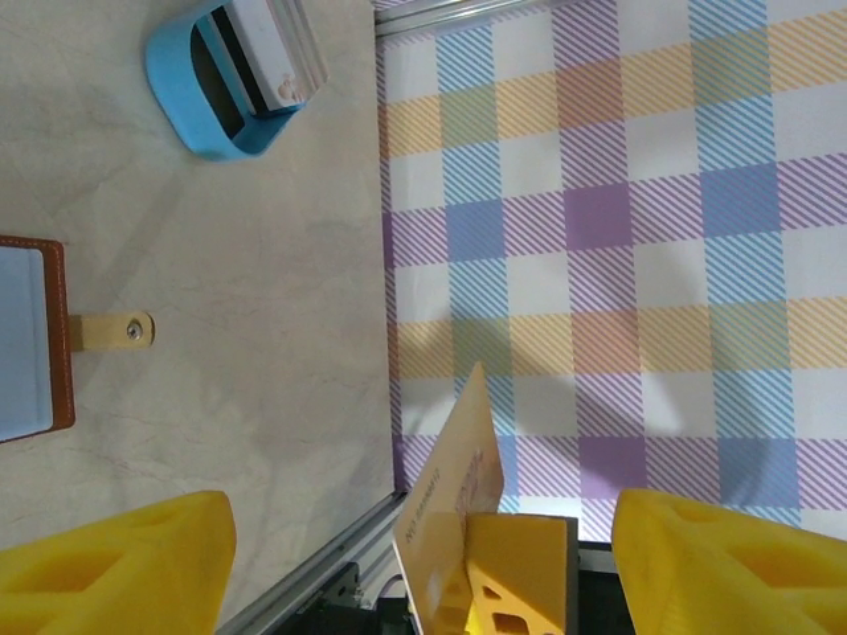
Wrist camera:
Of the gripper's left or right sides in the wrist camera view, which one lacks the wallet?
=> Right.
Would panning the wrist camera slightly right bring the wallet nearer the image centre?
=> No.
